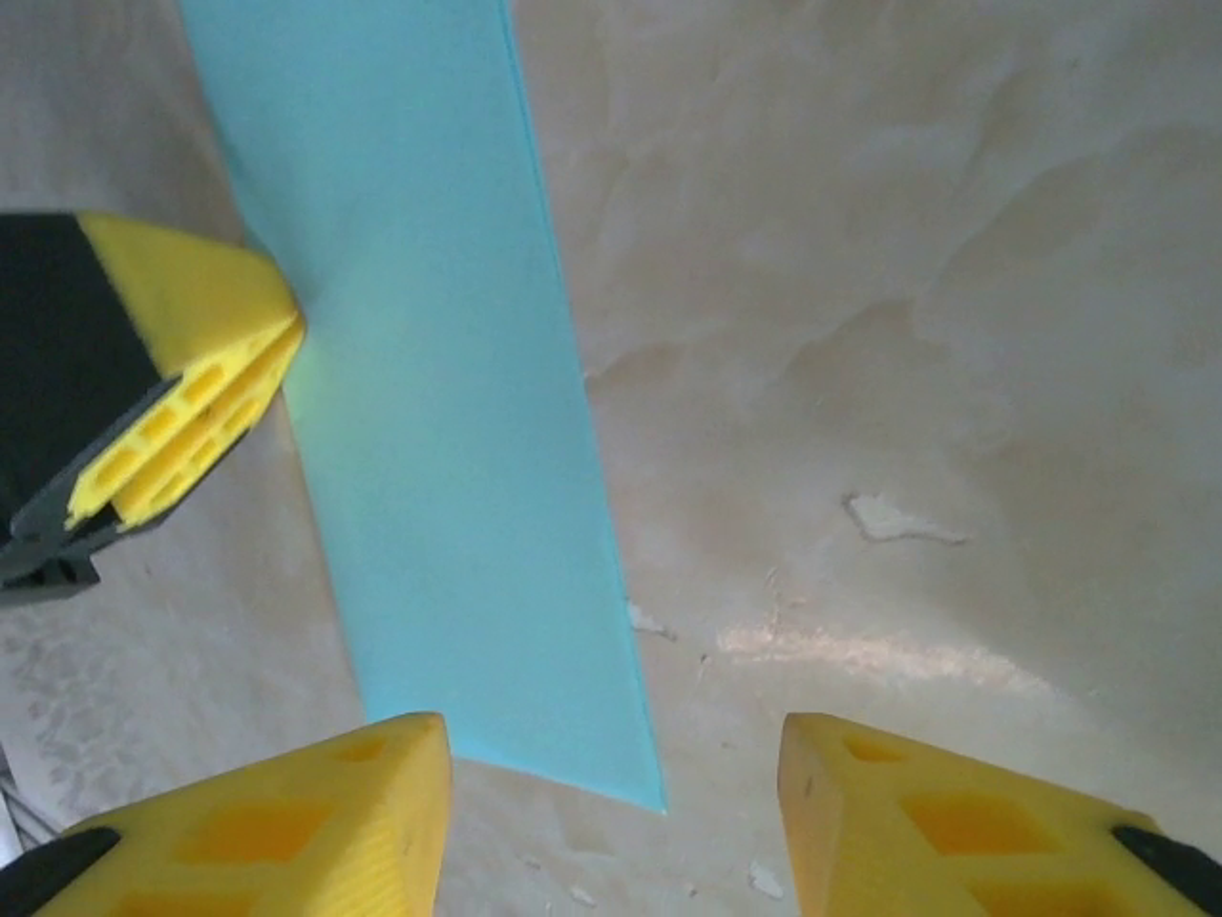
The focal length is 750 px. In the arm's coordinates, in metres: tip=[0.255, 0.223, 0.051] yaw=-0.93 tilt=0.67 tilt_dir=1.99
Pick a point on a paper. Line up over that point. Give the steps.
Paper: pixel (428, 419)
Spot straight below the gripper: (768, 617)
Gap right in the picture ≈ -0.081 m
Gap up in the picture ≈ 0.022 m
Picture right, in the arm's axes = (cos(yaw), sin(yaw)) = (cos(-0.93), sin(-0.93)) = (0.598, -0.802)
Picture up, in the arm's axes = (-sin(yaw), cos(yaw)) = (0.802, 0.598)
Move = gap right × picture right + gap up × picture up = -0.081 × (0.598, -0.802) + 0.022 × (0.802, 0.598) = (-0.031, 0.078) m
New position = tip + move = (0.255, 0.223) + (-0.031, 0.078) = (0.224, 0.301) m
Length of the move = √((-0.031)² + 0.078²) = 0.084 m
Already lined up (within 0.02 m)? 0.084 ≥ 0.02, so no
